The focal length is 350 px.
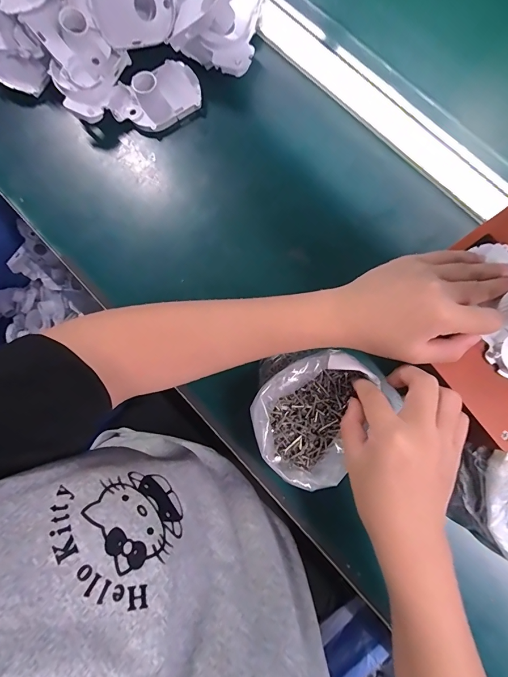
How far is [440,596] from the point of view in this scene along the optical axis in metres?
0.23

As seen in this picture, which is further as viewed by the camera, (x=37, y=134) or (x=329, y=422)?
(x=37, y=134)

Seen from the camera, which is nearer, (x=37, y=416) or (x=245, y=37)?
(x=37, y=416)

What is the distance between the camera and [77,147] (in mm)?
400

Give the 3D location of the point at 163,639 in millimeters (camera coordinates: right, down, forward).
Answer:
(-50, 165, 192)

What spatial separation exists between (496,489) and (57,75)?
0.57 metres

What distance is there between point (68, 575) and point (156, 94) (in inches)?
17.16

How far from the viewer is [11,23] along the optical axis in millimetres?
358

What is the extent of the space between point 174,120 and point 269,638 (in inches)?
18.97

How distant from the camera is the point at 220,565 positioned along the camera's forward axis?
27.2cm

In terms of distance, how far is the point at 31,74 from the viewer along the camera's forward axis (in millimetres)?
393

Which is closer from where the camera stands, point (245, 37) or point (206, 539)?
point (206, 539)

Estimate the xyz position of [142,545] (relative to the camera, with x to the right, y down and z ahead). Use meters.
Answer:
(-0.070, 0.128, 0.217)

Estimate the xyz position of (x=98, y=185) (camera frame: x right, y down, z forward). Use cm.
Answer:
(-17.4, -17.1, 39.2)

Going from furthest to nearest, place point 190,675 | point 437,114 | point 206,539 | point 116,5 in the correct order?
point 437,114, point 116,5, point 206,539, point 190,675

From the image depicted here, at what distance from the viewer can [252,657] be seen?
8.43 inches

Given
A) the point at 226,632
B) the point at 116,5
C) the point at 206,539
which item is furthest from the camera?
the point at 116,5

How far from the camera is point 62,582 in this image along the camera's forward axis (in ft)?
0.61

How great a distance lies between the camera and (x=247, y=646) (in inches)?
8.66

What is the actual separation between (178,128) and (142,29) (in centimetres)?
10.6

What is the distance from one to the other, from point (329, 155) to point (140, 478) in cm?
39.1

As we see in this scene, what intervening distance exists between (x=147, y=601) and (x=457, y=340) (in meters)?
0.27

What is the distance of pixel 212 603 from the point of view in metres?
0.24
